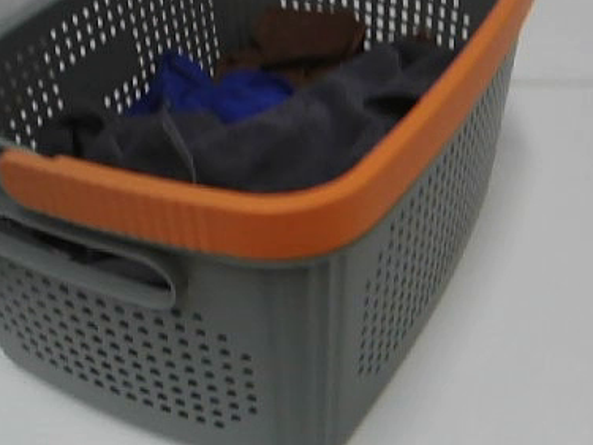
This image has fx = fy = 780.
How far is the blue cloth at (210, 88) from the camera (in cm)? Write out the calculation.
True size ≈ 9.7 cm
Edge pixels: (153, 84), (290, 95)
Size in pixels = sqrt((290 - 153)^2 + (95 - 84)^2) = 137 px
Distance from the camera = focal length * true size / size in pixels = 780 * 9.7 / 137 = 55.2 cm
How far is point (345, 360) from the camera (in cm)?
38.1
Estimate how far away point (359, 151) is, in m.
0.50
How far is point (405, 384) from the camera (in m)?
0.48
